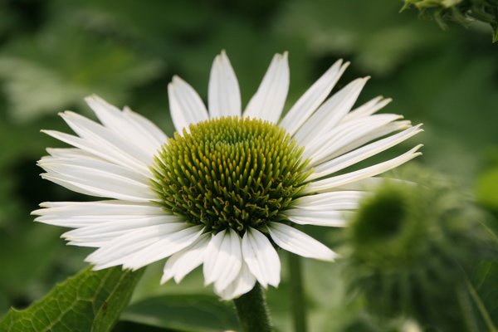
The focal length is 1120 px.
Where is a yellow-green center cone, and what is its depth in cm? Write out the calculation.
Location: (229, 173)
Edges: (156, 178), (305, 168)
Size in the image = sqrt((305 - 156)**2 + (178 - 168)**2) = 149 px
True size ~ 3.6 cm
Depth = focal length * true size / size in the image = 1120 * 3.6 / 149 = 27.1 cm
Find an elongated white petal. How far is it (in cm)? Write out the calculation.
Location: (360, 173)
Edges: (305, 192), (420, 153)
Size in the image = sqrt((420 - 305)**2 + (192 - 153)**2) = 121 px
True size ~ 2.6 cm
Depth = focal length * true size / size in the image = 1120 * 2.6 / 121 = 24.1 cm
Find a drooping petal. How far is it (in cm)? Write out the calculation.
Location: (98, 213)
Edges: (31, 213), (179, 217)
Size in the image = sqrt((179 - 31)**2 + (217 - 213)**2) = 148 px
True size ~ 3.2 cm
Depth = focal length * true size / size in the image = 1120 * 3.2 / 148 = 24.2 cm
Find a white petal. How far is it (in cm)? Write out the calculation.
Location: (101, 184)
Edges: (42, 173), (156, 197)
Size in the image = sqrt((156 - 42)**2 + (197 - 173)**2) = 116 px
True size ~ 2.7 cm
Depth = focal length * true size / size in the image = 1120 * 2.7 / 116 = 26.1 cm
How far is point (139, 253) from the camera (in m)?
0.233
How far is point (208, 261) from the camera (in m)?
0.231
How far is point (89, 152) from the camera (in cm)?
26.7
